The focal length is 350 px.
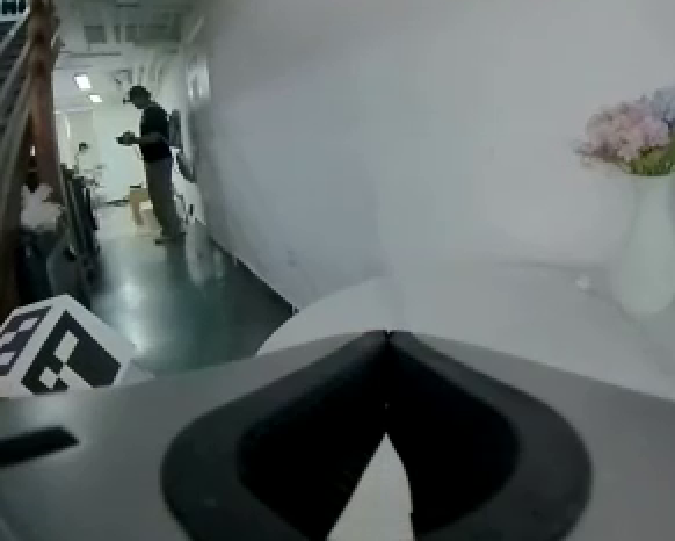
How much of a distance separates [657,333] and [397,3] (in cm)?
90.0

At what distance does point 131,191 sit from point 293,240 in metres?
3.15

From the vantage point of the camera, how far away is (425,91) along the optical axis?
0.74m

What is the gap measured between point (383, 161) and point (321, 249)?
2.004ft

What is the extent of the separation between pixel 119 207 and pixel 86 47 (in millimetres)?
1944

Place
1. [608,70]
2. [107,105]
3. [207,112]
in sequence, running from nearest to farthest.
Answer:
[608,70] → [207,112] → [107,105]

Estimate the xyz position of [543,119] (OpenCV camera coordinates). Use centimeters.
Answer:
(37.7, -26.0, 52.2)

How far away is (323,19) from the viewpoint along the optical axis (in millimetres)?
1000

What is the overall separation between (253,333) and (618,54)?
2.06 metres

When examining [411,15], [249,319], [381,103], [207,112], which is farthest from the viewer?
[207,112]

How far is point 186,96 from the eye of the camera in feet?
10.72

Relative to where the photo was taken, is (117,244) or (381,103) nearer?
(381,103)

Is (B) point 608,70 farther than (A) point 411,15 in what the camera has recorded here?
No

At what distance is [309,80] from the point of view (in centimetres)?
119.1

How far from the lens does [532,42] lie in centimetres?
47.5

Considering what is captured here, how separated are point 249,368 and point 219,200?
3.10 meters

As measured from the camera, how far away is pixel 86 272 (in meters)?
2.92

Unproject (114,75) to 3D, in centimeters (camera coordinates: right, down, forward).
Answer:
(-293.5, -222.6, 366.1)

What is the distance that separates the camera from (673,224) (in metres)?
0.40

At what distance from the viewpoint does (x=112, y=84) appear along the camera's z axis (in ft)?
12.11

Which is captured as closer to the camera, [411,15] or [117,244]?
[411,15]

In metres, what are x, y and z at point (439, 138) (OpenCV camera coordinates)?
(0.240, -0.307, 0.756)

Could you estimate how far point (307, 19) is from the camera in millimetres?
1085
